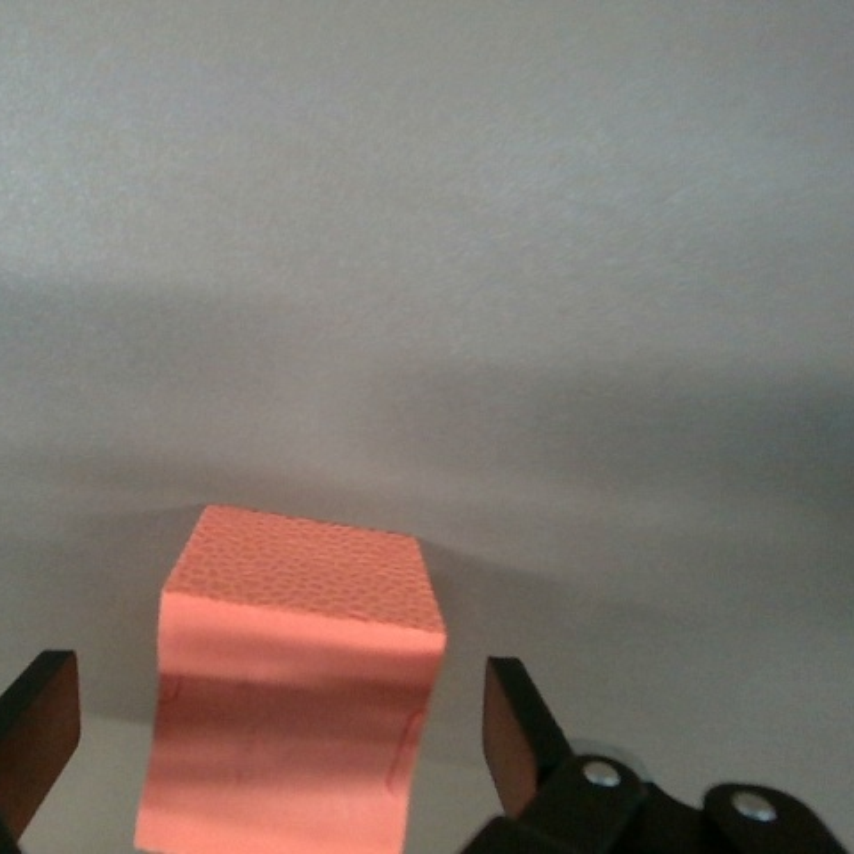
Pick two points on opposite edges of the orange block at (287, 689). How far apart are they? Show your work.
Physical size ≈ 5.4 cm
Opposite edges: (160, 676), (425, 705)
Apparent size = sqrt((425 - 160)^2 + (705 - 676)^2) = 267 px
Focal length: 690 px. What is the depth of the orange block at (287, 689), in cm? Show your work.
Depth = focal length * physical size / apparent size = 690 * 5.4 / 267 = 14.0 cm
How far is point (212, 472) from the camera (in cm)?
19.0
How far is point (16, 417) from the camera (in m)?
0.188
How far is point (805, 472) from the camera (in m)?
0.186
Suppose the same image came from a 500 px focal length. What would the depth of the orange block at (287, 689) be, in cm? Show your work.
Depth = focal length * physical size / apparent size = 500 * 5.4 / 267 = 10.1 cm
